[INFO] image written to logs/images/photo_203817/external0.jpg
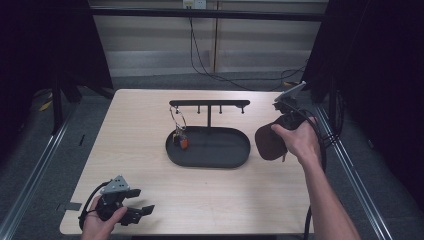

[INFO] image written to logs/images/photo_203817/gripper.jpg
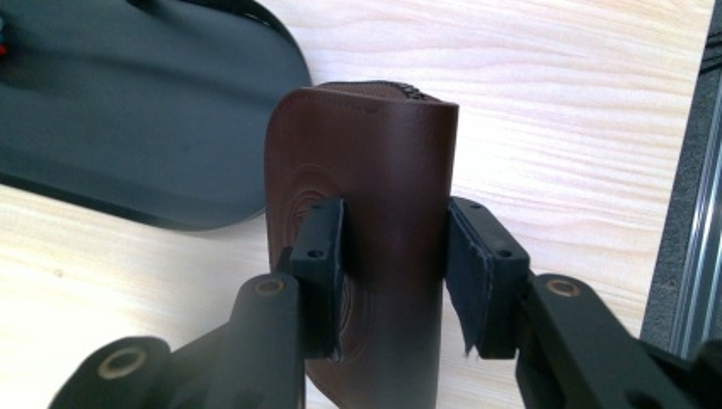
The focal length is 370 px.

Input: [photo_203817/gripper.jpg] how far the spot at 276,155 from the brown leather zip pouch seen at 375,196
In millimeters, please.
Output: 70 millimeters.
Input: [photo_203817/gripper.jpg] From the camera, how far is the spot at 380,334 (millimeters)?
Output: 103 millimeters.
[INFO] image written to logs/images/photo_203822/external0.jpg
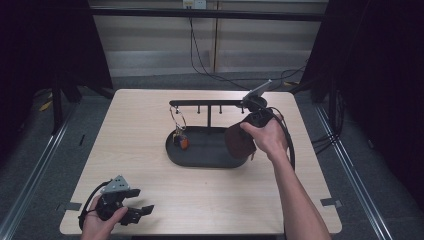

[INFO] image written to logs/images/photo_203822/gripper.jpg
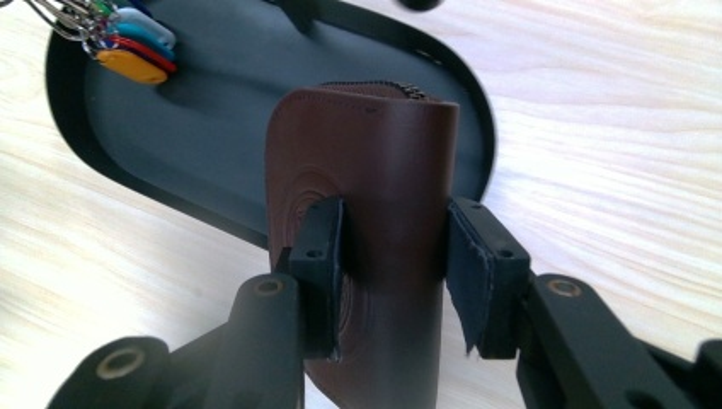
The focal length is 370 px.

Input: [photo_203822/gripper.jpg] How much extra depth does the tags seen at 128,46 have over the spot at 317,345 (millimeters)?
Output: 139 millimeters.
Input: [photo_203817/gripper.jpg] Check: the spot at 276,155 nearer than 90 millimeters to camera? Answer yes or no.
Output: No.
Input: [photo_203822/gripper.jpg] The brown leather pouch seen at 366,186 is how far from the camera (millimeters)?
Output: 98 millimeters.
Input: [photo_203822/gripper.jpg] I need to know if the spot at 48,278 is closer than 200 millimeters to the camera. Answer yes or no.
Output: No.
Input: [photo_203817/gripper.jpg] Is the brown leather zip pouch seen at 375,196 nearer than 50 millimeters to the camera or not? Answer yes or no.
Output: No.
